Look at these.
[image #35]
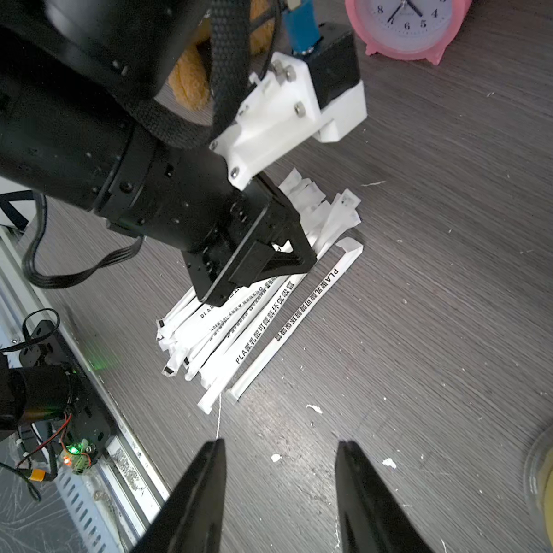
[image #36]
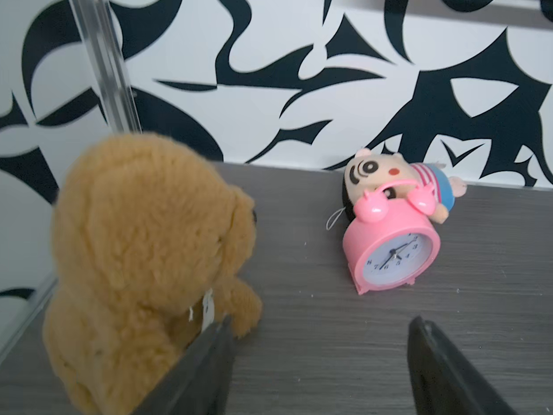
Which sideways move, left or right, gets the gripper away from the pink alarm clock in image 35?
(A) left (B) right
A
